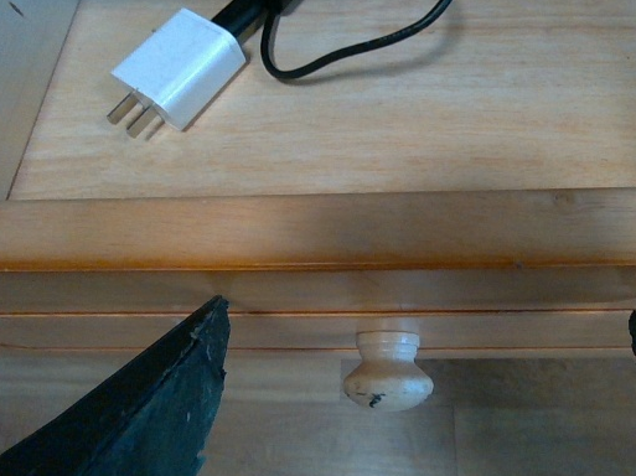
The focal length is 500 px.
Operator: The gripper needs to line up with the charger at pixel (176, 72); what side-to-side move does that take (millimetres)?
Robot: Left: 90 mm
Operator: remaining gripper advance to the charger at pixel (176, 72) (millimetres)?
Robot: 120 mm
